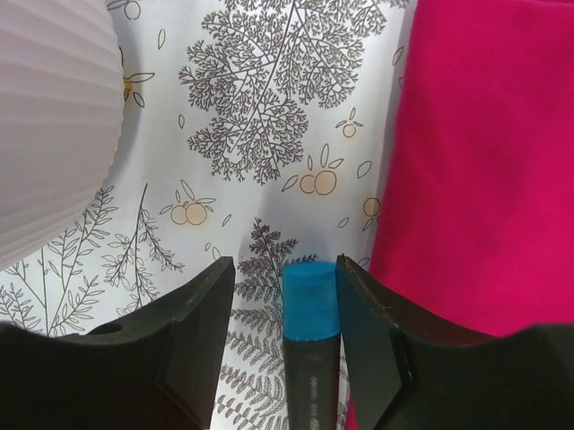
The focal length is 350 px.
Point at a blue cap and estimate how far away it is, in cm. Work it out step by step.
Position in the image: (310, 302)
Endpoints: (310, 262), (310, 340)
Size in the image = 340 − 262 = 78 px
Real size ≈ 3.4 cm
Depth = focal length × real size ÷ size in the image = 350 × 3.4 ÷ 78 = 15.3 cm
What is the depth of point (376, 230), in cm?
16.3
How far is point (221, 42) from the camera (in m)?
0.142
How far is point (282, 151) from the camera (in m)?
0.153
